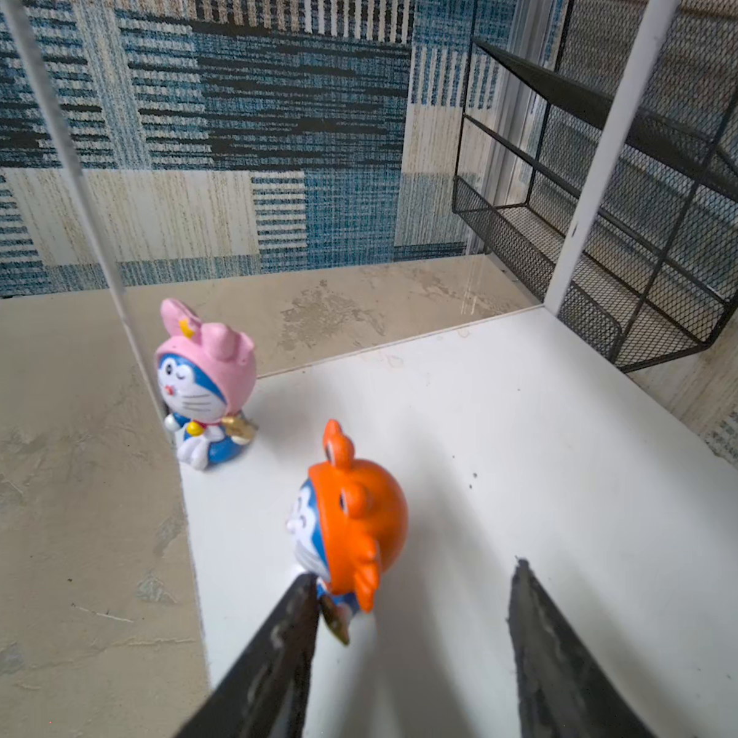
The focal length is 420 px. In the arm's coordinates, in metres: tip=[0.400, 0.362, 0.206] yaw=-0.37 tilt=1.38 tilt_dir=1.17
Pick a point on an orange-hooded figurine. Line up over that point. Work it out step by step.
Orange-hooded figurine: at (352, 531)
Going straight down, the gripper lands at: (399, 648)
Gap right in the picture ≈ -0.015 m
Gap up in the picture ≈ 0.006 m
Picture right, in the arm's axes = (cos(yaw), sin(yaw)) = (cos(-0.37), sin(-0.37)) = (0.932, -0.362)
Picture up, in the arm's axes = (-sin(yaw), cos(yaw)) = (0.362, 0.932)
Move = gap right × picture right + gap up × picture up = -0.015 × (0.932, -0.362) + 0.006 × (0.362, 0.932) = (-0.012, 0.011) m
Target = tip + move = (0.400, 0.362) + (-0.012, 0.011) = (0.388, 0.373) m
Distance to move = √((-0.012)² + 0.011²) = 0.016 m
Lined up before moving (within 0.02 m)? 0.016 < 0.02, so yes
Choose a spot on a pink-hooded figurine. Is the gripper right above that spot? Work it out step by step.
Pink-hooded figurine: at (206, 377)
Going straight down, the gripper lands at: (399, 648)
Gap right in the picture ≈ -0.062 m
Gap up in the picture ≈ 0.051 m
Picture right, in the arm's axes = (cos(yaw), sin(yaw)) = (cos(-0.37), sin(-0.37)) = (0.932, -0.362)
Picture up, in the arm's axes = (-sin(yaw), cos(yaw)) = (0.362, 0.932)
Move = gap right × picture right + gap up × picture up = -0.062 × (0.932, -0.362) + 0.051 × (0.362, 0.932) = (-0.039, 0.070) m
Target = tip + move = (0.400, 0.362) + (-0.039, 0.070) = (0.361, 0.432) m
Distance to move = √((-0.039)² + 0.070²) = 0.080 m
Lined up (within 0.02 m)? 0.080 ≥ 0.02, so no
